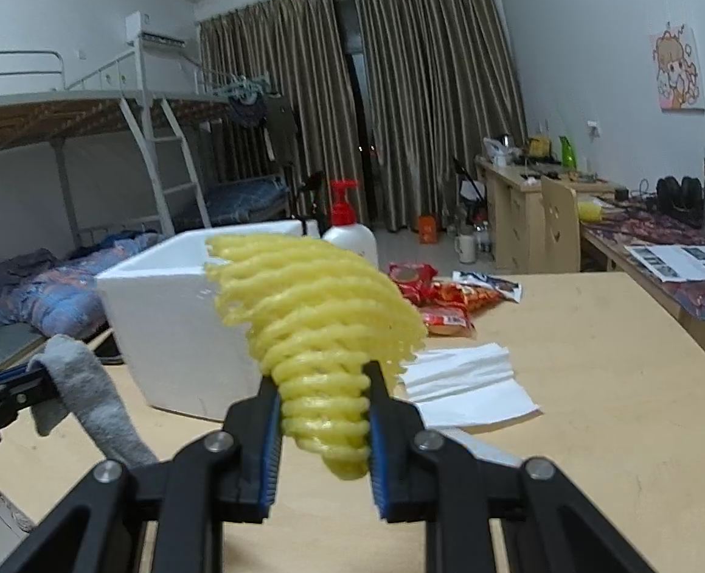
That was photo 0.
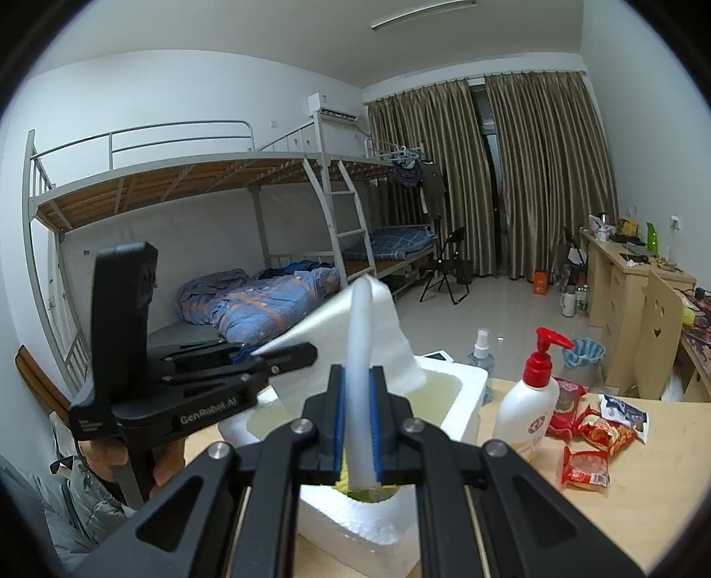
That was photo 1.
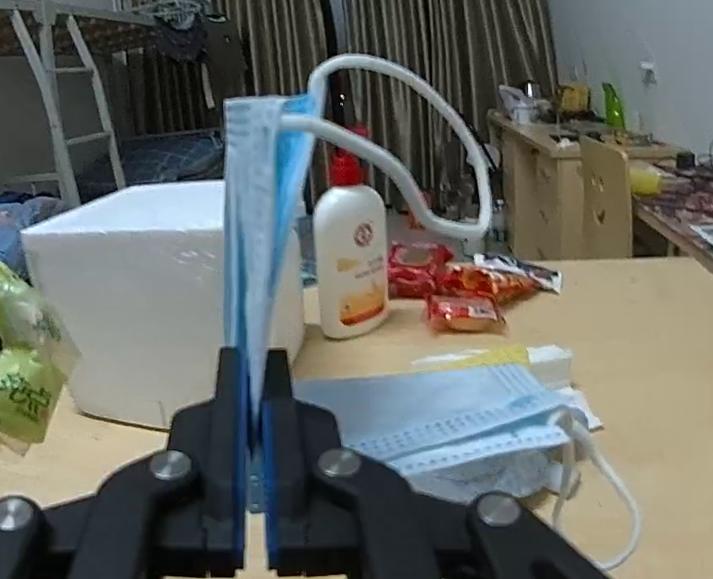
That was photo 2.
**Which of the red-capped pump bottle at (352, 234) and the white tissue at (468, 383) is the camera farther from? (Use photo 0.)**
the red-capped pump bottle

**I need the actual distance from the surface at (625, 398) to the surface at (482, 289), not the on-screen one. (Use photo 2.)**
approx. 21.2 centimetres

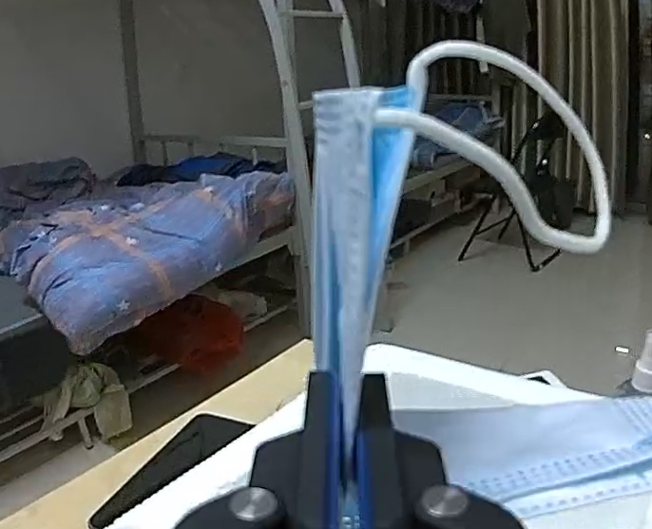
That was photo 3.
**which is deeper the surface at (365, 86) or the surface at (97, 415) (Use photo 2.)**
the surface at (365, 86)

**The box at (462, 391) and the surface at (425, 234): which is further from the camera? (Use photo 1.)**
the surface at (425, 234)

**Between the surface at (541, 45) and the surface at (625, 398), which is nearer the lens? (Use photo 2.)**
the surface at (625, 398)

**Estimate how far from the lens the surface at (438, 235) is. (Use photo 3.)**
approx. 318.6 centimetres

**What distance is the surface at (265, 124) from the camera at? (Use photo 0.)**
approx. 308.8 centimetres

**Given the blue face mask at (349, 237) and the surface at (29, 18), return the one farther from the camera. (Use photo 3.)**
the surface at (29, 18)

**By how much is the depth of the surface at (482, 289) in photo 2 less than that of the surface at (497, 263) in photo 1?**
272.1 centimetres

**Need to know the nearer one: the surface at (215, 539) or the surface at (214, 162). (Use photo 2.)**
the surface at (215, 539)

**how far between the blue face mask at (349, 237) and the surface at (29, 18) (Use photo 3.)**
approx. 241.1 centimetres

